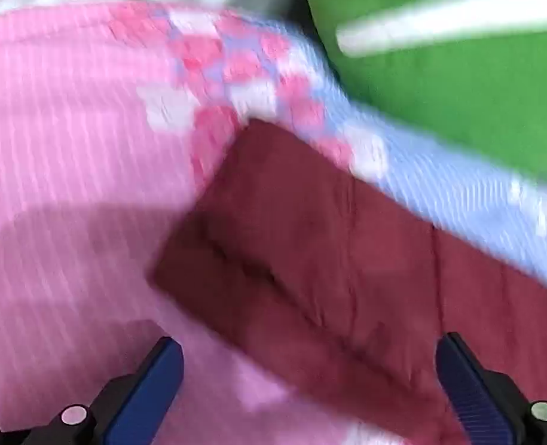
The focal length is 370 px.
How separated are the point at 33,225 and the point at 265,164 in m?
0.097

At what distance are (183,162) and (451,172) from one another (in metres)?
0.178

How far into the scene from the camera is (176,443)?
0.307 ft

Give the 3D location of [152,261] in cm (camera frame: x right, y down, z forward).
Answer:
(-4.2, 1.3, 12.1)

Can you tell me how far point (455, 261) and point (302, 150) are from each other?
0.098 meters

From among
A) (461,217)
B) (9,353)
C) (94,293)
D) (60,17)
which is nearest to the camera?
(9,353)

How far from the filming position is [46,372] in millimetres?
85

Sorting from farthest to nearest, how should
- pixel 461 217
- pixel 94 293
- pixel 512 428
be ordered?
pixel 461 217 → pixel 94 293 → pixel 512 428

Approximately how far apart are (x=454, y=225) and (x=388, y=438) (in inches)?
5.53

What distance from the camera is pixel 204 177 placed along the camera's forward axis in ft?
0.489

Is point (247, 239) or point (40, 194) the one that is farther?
point (247, 239)

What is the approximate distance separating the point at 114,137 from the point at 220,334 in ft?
0.287

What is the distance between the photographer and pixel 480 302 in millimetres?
170

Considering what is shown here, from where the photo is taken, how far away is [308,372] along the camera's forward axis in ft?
0.416

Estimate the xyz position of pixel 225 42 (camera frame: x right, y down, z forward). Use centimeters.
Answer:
(-3.0, -10.8, 20.1)

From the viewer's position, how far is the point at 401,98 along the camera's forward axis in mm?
222

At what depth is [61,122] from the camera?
12.7 centimetres

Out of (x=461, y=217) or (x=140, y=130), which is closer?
(x=140, y=130)

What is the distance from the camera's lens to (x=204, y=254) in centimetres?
13.2

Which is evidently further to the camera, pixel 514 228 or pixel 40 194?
pixel 514 228

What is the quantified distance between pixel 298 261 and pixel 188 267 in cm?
4.2

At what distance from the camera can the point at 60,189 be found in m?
0.115

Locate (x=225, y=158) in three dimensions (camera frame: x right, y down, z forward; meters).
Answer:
(-0.021, -0.028, 0.158)
